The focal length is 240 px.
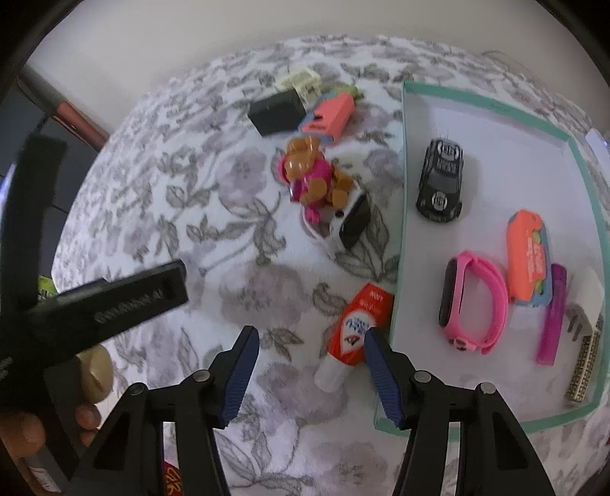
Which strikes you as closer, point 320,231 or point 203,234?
point 320,231

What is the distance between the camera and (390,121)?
7.60 inches

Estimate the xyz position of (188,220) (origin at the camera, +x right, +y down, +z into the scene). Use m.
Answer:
(-0.129, -0.052, 0.223)

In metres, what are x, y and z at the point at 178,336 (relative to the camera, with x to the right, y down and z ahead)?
(-0.123, 0.063, 0.190)

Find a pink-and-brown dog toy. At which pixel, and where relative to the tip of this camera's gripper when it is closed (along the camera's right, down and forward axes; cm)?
[312,176], offset (0.1, -9.6, 1.5)

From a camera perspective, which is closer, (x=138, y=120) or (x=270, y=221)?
(x=270, y=221)

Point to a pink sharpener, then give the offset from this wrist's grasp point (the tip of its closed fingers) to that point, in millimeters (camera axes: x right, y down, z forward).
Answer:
(328,117), offset (17, -179, 58)

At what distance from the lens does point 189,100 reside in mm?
328

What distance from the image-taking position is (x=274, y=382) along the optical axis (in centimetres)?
15.9

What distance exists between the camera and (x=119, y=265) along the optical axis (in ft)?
0.80

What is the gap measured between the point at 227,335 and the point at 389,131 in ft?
0.78

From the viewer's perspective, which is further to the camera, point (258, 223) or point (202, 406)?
point (258, 223)

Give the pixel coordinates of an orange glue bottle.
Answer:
(356, 332)

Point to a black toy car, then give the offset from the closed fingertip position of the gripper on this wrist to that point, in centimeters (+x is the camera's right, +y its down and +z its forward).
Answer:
(440, 180), offset (9.2, -9.9, 1.0)

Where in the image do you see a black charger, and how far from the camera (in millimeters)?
(275, 110), 191 millimeters

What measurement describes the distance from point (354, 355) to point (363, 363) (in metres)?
0.02

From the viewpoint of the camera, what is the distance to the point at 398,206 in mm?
169

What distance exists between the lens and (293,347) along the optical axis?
0.535 ft

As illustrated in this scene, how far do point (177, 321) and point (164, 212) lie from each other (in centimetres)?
13.6

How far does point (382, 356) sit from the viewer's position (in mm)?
85

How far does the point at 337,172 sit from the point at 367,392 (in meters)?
0.15

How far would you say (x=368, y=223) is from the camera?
0.565ft

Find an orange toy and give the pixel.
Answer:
[528, 255]
